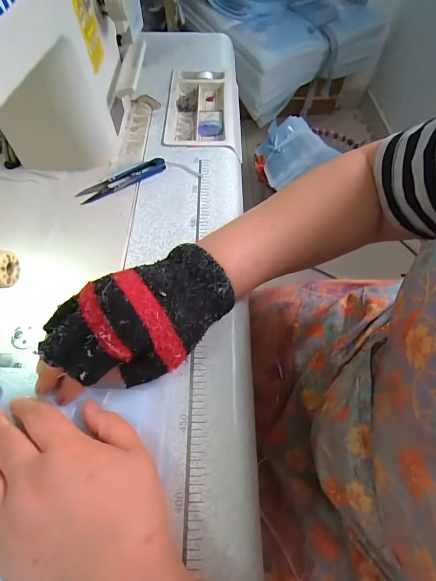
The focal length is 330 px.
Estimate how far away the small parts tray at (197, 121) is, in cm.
45.6
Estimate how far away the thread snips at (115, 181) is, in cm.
37.6
